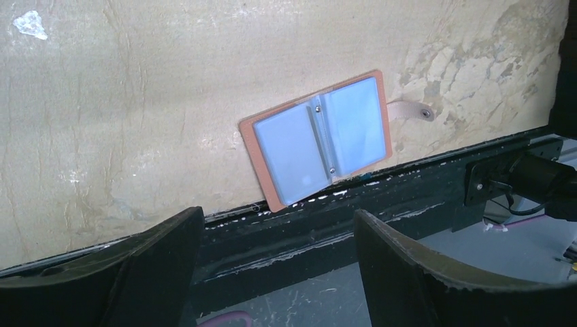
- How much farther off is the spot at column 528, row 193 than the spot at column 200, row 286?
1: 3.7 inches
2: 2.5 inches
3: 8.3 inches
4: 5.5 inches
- 1
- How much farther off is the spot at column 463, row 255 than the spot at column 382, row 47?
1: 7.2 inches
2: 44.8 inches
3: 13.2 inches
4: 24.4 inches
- 1
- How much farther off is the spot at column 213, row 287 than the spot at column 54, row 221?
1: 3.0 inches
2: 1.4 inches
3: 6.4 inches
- 1
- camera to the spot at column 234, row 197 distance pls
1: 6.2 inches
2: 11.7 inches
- 2
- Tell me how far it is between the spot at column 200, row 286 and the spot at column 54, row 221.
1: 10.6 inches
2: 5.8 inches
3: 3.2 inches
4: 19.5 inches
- 2
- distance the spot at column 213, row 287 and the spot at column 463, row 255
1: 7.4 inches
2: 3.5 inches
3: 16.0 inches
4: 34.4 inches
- 3
